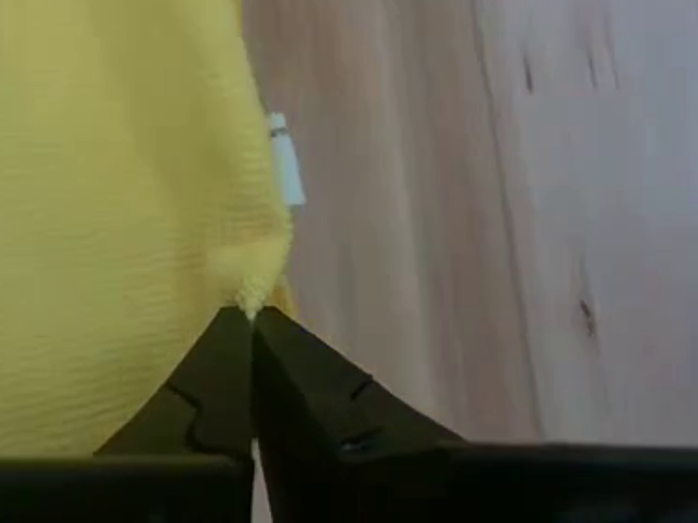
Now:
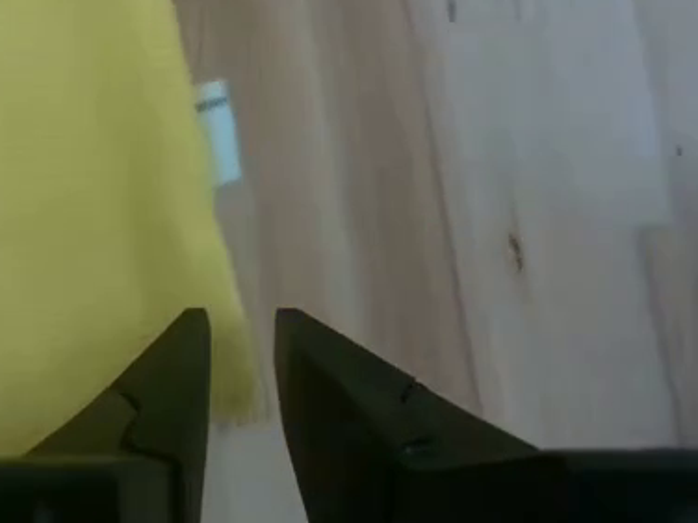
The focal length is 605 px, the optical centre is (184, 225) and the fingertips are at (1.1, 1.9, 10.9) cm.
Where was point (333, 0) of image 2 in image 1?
[415, 68]
